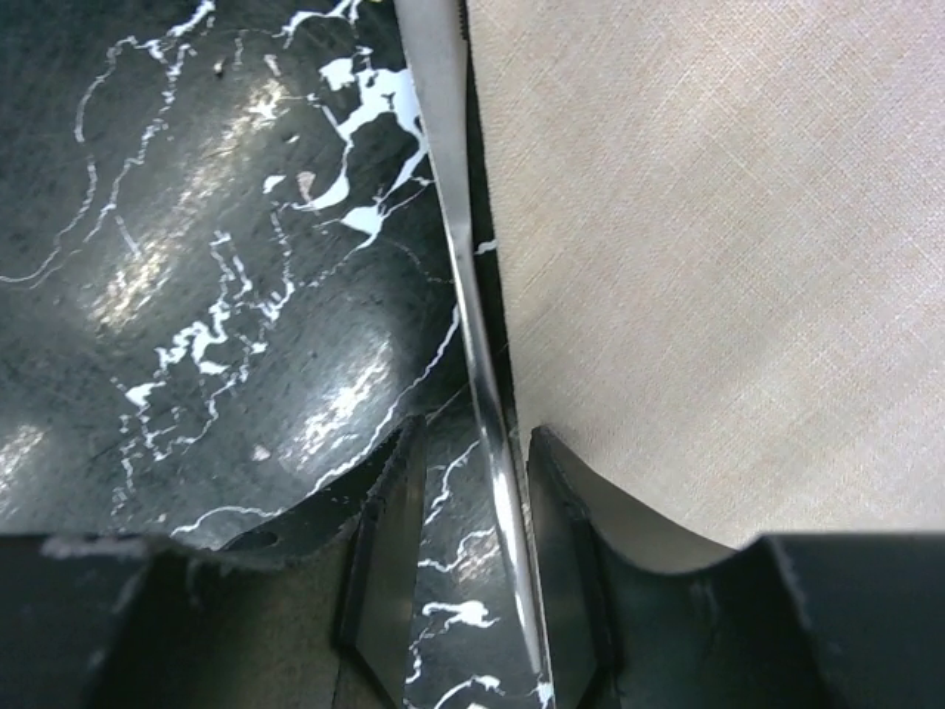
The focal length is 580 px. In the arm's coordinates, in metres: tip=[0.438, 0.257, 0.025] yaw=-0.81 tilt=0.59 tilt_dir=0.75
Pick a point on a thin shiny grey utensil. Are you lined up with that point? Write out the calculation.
Thin shiny grey utensil: at (434, 37)
Where the gripper would land: (471, 417)
Offset right in the image ~ -0.007 m
Offset up in the image ~ 0.094 m
Image right, in the arm's axes = (cos(yaw), sin(yaw)) = (cos(-0.81), sin(-0.81)) = (0.689, -0.724)
Image up, in the arm's axes = (-sin(yaw), cos(yaw)) = (0.724, 0.689)
Move = offset right * image right + offset up * image up = -0.007 * (0.689, -0.724) + 0.094 * (0.724, 0.689) = (0.063, 0.070) m
Goal = tip + move = (0.438, 0.257) + (0.063, 0.070) = (0.501, 0.327) m
Distance to move = sqrt(0.063**2 + 0.070**2) = 0.094 m
Lined up (within 0.02 m)? 0.094 >= 0.02, so no
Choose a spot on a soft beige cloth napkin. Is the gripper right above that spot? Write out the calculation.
Soft beige cloth napkin: at (716, 173)
Where the gripper would land: (471, 417)
Offset right in the image ~ 0.059 m
Offset up in the image ~ 0.064 m
Image right, in the arm's axes = (cos(yaw), sin(yaw)) = (cos(-0.81), sin(-0.81)) = (0.689, -0.724)
Image up, in the arm's axes = (-sin(yaw), cos(yaw)) = (0.724, 0.689)
Move = offset right * image right + offset up * image up = 0.059 * (0.689, -0.724) + 0.064 * (0.724, 0.689) = (0.087, 0.001) m
Goal = tip + move = (0.438, 0.257) + (0.087, 0.001) = (0.525, 0.258) m
Distance to move = sqrt(0.087**2 + 0.001**2) = 0.087 m
Lined up (within 0.02 m)? 0.087 >= 0.02, so no
